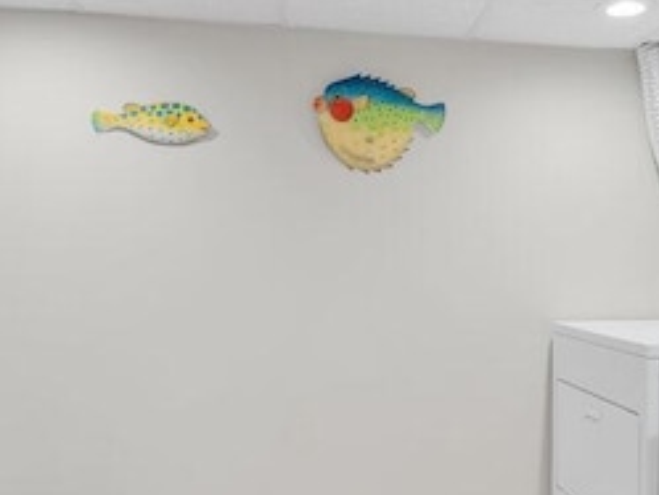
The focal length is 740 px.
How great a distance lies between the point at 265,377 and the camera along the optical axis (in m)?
2.82

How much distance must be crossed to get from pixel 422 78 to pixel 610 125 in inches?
31.1

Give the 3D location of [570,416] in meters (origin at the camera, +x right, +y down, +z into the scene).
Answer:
(0.88, 0.62, 2.60)

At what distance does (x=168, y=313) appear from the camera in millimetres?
2816

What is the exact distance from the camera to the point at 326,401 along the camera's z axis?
9.25 feet

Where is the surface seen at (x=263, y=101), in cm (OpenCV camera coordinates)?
(-22, -53, 283)

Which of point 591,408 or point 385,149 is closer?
point 591,408

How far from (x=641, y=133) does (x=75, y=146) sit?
214cm

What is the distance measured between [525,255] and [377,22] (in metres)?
1.04

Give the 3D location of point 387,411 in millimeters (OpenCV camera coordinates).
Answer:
(235, 626, 2825)

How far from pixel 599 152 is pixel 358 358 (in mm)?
1263

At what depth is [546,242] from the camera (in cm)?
286

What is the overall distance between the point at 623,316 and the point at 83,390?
2.05 meters

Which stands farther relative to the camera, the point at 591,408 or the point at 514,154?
the point at 514,154

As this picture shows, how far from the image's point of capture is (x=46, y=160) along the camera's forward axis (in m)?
2.80

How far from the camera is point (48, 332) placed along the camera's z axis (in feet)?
9.17

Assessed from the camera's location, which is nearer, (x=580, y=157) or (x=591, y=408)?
(x=591, y=408)

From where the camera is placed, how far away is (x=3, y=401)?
2.78 m

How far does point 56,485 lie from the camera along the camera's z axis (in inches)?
110

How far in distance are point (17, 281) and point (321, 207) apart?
3.49 ft

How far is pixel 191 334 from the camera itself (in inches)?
111
